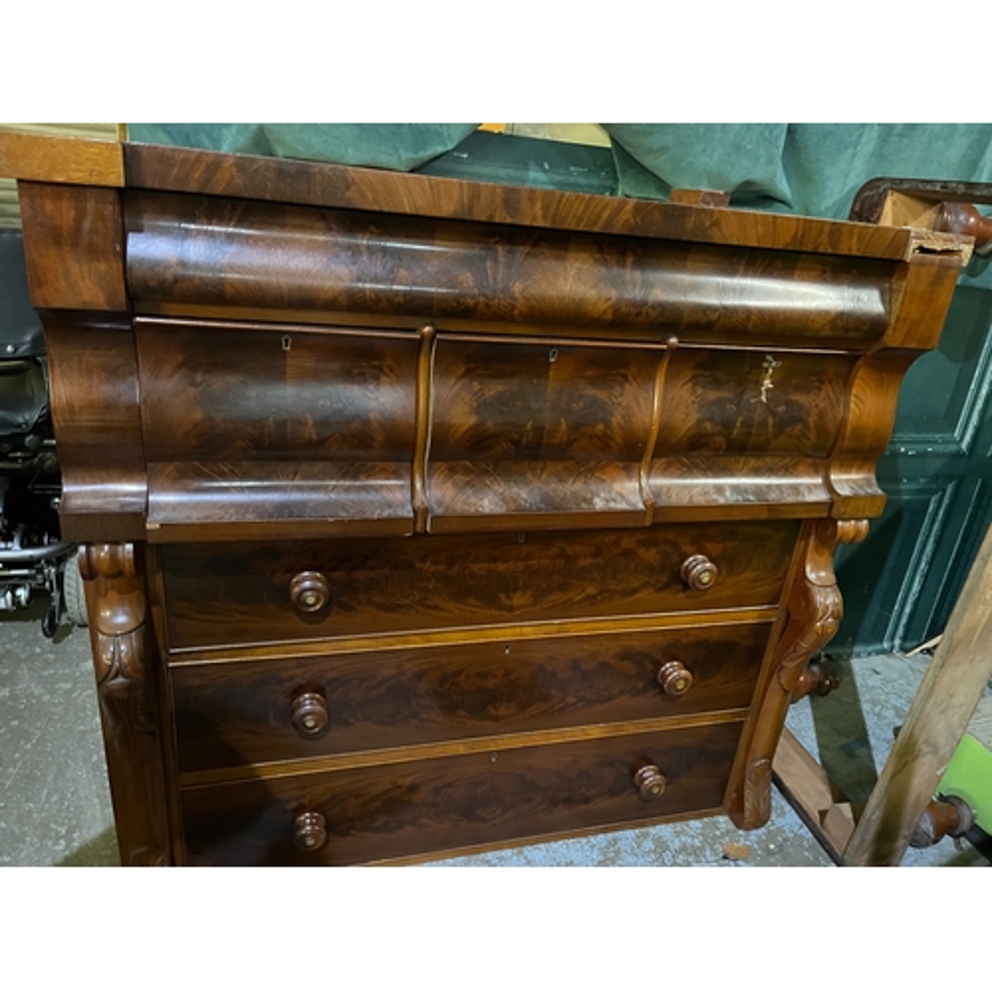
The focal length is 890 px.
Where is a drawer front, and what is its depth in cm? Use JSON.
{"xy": [465, 580], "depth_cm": 151.1}
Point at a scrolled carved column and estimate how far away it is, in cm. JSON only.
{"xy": [127, 699], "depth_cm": 133.4}
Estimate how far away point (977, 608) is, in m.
1.504
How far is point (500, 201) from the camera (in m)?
1.263
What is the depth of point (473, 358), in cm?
136.2
